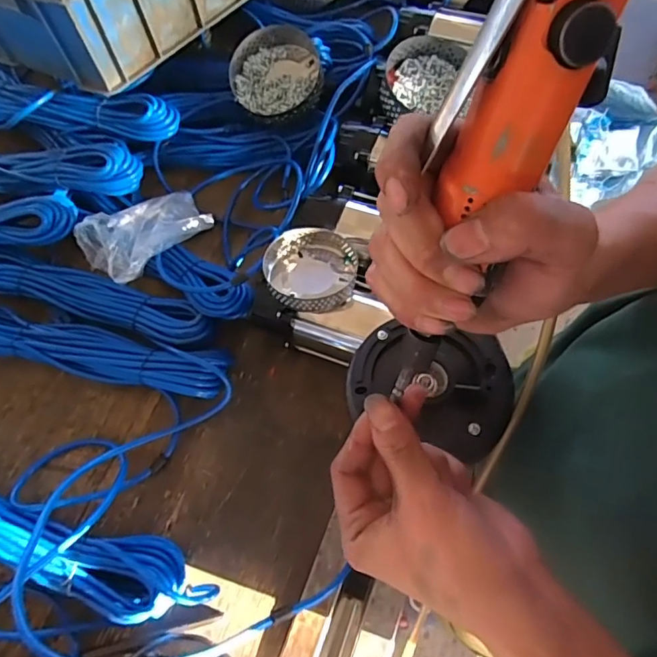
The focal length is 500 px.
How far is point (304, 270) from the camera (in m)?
0.56
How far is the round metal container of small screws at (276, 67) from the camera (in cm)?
74.5
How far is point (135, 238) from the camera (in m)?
0.62
